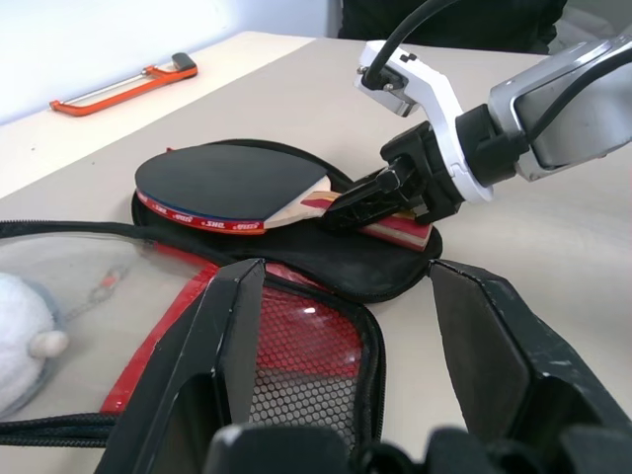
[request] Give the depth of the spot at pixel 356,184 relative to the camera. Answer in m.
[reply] It's roughly 0.287 metres from the lens.
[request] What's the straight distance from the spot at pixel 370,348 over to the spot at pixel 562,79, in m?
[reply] Around 0.166 metres, point to point.
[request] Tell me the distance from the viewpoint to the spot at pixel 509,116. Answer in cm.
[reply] The camera is 20.6 centimetres from the spot at pixel 509,116.
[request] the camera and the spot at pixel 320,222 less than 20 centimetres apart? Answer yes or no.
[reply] no
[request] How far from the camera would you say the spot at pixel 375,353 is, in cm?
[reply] Close to 20.8 centimetres.
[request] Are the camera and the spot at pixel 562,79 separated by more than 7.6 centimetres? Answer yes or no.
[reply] yes
